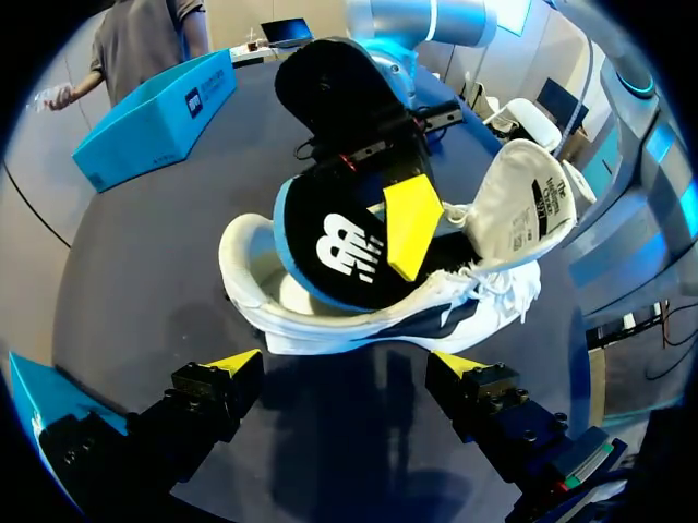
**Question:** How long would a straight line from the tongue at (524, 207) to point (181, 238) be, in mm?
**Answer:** About 334mm.

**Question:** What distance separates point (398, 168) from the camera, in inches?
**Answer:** About 4.2in.

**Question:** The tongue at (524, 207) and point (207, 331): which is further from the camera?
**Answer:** Point (207, 331).

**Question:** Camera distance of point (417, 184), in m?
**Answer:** About 0.095m.

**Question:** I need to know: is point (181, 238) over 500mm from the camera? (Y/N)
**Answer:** N.

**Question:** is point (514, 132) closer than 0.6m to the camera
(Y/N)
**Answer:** N.

